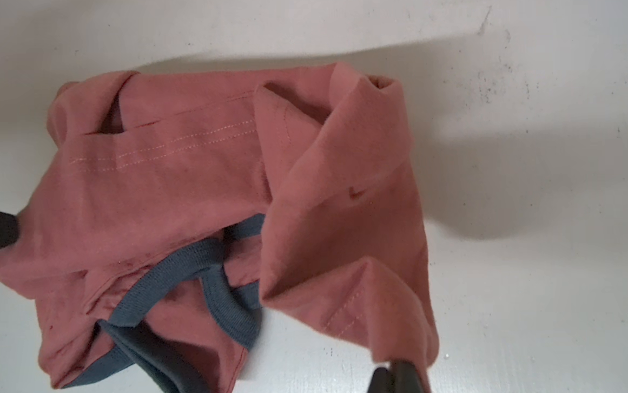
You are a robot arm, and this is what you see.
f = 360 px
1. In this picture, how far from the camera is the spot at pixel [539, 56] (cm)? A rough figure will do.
21 cm.
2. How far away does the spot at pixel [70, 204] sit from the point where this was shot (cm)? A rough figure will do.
25 cm.
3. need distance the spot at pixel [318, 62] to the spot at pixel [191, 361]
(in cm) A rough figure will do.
22 cm.
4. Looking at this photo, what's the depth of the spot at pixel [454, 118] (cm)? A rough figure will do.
23 cm.
